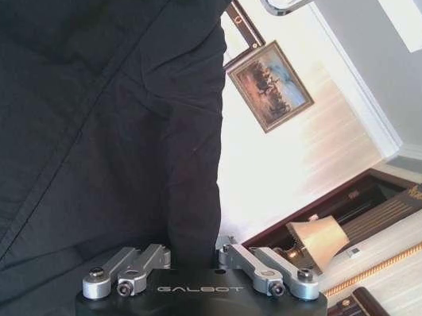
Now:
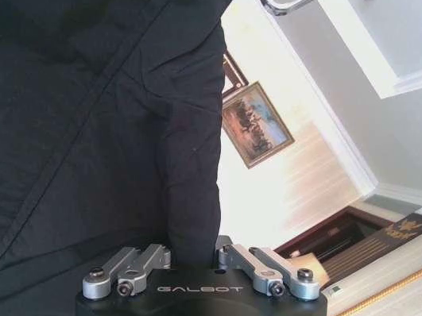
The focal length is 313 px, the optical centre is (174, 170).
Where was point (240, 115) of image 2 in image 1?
[257, 77]
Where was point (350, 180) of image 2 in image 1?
[372, 142]
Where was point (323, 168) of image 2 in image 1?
[343, 130]
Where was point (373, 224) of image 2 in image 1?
[395, 186]
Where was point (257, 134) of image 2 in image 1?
[275, 97]
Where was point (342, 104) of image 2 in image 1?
[366, 61]
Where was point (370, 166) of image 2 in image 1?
[394, 126]
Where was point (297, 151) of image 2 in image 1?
[317, 113]
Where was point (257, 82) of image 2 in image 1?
[275, 42]
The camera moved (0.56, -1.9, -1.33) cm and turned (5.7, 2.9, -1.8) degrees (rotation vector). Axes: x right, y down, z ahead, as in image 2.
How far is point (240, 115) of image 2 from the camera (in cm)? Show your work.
Same point in image 1: (257, 77)
Lens distortion: small
With the camera's turn undone = (257, 77) rotated by (-5.7, -2.9, 1.8) degrees = (241, 113)
Disparity in y = 113 − 115 = -2 px, too small to triangulate
Depth ≈ 360.2 cm
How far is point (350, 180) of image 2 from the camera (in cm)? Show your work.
Same point in image 1: (372, 142)
Lens distortion: small
With the camera's turn undone = (372, 142) rotated by (-5.7, -2.9, 1.8) degrees = (350, 179)
Disparity in y = 179 − 180 = -1 px, too small to triangulate
Depth ≈ 356.1 cm
